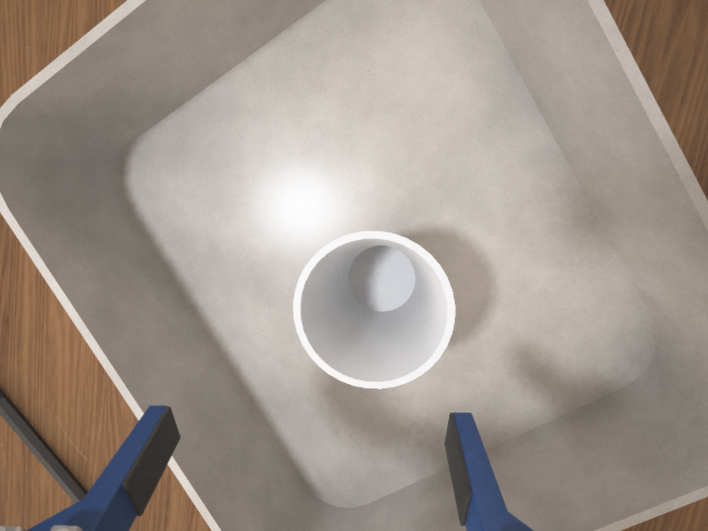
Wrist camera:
quick q: the spot at pixel <535, 326> farther from cam than the spot at pixel <35, 326>?

no

Which has the lower depth value, the pencil at pixel <34, 441> or the cup at pixel <374, 310>?

the cup

What distance is the bin at pixel <440, 151> from the camera at (mm)?

around 223 millimetres

Tell me the distance from the viewpoint to the spot at pixel <281, 366>. Report lengths in mm.

around 255 millimetres

